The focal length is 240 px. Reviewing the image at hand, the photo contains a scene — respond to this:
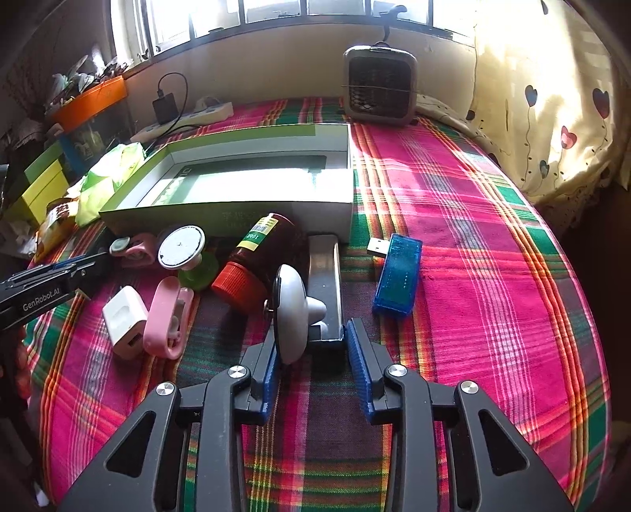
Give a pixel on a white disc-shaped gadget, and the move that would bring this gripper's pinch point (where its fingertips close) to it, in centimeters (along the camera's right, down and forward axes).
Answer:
[292,315], offset (-1.0, -1.6, -3.4)

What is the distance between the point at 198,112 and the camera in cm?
40.6

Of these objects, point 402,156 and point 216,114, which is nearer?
point 402,156

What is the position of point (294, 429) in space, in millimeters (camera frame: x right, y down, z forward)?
(-9, 79, 96)

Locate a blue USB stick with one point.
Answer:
(398, 272)

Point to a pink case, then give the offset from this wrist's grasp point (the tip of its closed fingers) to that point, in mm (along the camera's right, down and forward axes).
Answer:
[165, 319], offset (-82, -6, -16)

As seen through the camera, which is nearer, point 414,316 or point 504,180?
point 414,316

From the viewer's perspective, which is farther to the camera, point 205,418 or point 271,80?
point 271,80

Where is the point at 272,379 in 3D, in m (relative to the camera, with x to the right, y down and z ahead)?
(-0.014, 0.039, 0.075)

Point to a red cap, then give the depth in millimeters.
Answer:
(240, 287), 122 millimeters

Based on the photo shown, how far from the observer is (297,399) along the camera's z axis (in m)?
0.11

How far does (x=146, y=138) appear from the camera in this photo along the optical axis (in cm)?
39.5

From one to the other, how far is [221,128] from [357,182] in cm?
29.1

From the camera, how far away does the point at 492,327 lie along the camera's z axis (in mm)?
120

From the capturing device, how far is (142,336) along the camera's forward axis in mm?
119

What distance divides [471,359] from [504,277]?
0.252ft

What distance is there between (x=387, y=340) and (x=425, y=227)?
10.1cm

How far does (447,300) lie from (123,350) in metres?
0.21

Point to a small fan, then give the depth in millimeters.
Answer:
(379, 85), 283 millimeters

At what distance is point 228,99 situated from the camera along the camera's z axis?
1.551ft

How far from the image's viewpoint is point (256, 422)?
6.1 centimetres

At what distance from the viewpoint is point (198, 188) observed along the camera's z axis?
22.8 cm

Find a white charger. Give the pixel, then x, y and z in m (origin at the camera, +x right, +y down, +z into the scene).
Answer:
(124, 319), at (-0.117, 0.034, 0.114)
